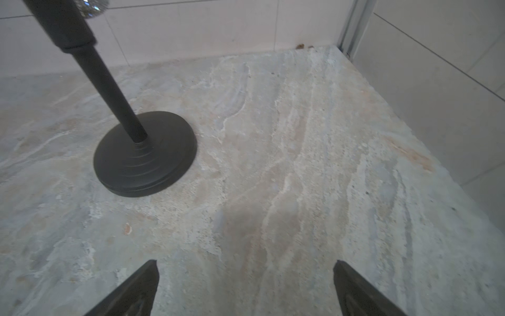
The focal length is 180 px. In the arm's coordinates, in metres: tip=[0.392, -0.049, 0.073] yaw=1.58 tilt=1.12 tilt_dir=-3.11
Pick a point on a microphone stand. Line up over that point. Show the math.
Microphone stand: pixel (145, 156)
Spot straight below the gripper: (248, 284)
Offset right in the picture: about -0.117 m
Offset up in the picture: about 0.114 m
Picture right, in the arm's axes = (cos(yaw), sin(yaw)) = (cos(1.58), sin(1.58)) = (-0.009, 1.000)
Picture up, in the arm's axes = (-sin(yaw), cos(yaw)) = (-1.000, -0.009)
Move = offset right * picture right + offset up * picture up = -0.117 * (-0.009, 1.000) + 0.114 * (-1.000, -0.009) = (-0.113, -0.118) m
Goal = tip + move = (0.392, -0.049) + (-0.113, -0.118) = (0.279, -0.167) m
Length of the move = sqrt((-0.113)^2 + (-0.118)^2) = 0.163 m
Lined up to begin with (within 0.02 m)? 0.163 >= 0.02, so no
